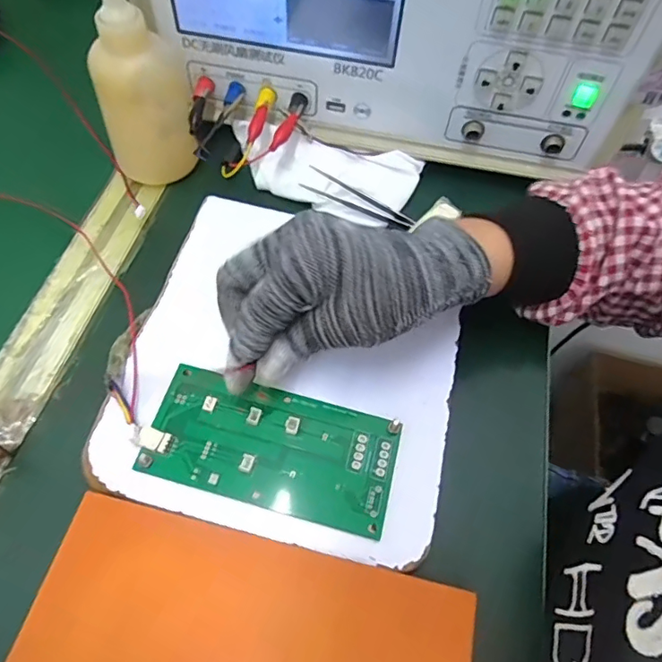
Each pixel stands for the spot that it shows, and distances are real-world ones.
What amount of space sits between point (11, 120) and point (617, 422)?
3.311ft

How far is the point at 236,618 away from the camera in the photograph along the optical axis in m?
0.24

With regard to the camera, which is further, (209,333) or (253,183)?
(253,183)

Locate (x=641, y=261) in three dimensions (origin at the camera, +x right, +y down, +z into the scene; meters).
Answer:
(0.185, -0.042, 0.308)

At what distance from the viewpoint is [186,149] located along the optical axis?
0.38 meters

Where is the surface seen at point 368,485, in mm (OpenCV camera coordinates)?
(20, 83, 277)

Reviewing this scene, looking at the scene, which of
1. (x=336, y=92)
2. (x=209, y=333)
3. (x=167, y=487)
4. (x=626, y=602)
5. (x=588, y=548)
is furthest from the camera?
(x=336, y=92)

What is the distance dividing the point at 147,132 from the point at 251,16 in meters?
0.11

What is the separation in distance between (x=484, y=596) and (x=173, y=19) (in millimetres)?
418

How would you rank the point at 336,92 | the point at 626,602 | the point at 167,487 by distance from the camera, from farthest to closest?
the point at 336,92 > the point at 167,487 > the point at 626,602

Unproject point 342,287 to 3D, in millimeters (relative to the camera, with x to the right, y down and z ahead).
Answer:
(5, -21, 245)

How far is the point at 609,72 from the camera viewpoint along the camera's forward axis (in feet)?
1.08

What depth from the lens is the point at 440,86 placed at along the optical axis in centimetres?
45.3

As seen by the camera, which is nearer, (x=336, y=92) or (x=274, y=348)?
(x=274, y=348)

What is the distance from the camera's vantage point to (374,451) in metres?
0.29

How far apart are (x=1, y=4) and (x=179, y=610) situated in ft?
1.99

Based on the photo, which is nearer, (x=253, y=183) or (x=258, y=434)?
(x=258, y=434)

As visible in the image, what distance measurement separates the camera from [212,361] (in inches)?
12.15

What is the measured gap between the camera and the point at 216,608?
0.798 ft

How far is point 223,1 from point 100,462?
30.6 centimetres

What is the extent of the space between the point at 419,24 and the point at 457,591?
40.1 cm

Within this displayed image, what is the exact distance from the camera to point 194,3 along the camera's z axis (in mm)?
349

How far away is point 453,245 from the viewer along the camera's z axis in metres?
0.27
